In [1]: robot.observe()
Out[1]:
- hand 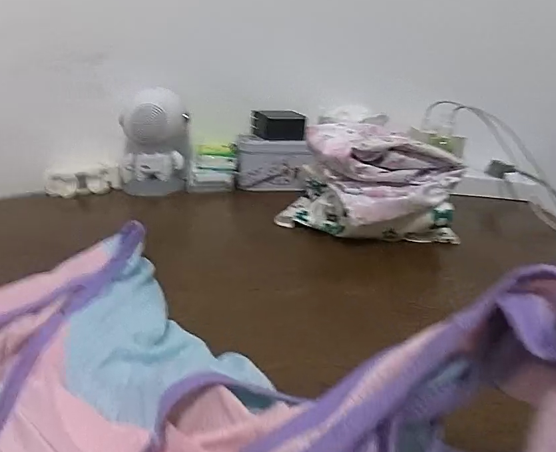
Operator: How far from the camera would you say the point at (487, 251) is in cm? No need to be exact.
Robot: 50 centimetres
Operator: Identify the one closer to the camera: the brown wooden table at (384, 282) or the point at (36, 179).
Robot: The brown wooden table at (384, 282)
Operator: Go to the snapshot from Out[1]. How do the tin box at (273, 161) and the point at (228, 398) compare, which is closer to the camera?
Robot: The point at (228, 398)
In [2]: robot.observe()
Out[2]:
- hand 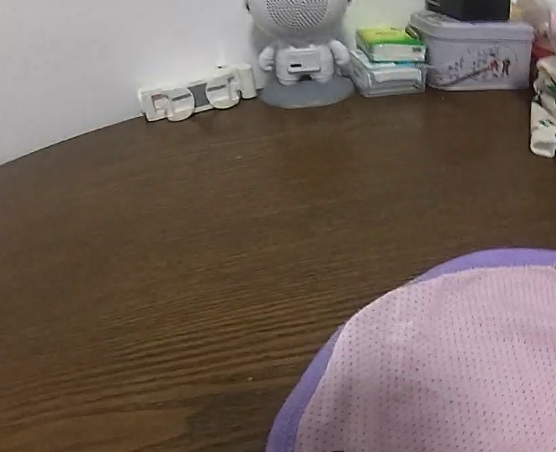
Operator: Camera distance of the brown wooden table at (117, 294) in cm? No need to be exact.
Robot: 26 centimetres
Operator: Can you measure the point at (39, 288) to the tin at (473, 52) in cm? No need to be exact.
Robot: 39 centimetres
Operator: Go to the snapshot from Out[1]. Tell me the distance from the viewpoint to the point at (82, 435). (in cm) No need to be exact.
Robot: 23 centimetres
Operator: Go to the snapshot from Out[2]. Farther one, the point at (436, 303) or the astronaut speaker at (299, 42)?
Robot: The astronaut speaker at (299, 42)
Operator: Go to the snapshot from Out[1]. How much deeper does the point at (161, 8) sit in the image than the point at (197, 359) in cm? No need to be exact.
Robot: 32 centimetres
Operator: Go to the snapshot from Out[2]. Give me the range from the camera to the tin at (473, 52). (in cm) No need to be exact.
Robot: 40 centimetres
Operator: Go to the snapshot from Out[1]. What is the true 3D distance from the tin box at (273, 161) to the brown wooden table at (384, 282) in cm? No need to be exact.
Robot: 27 centimetres
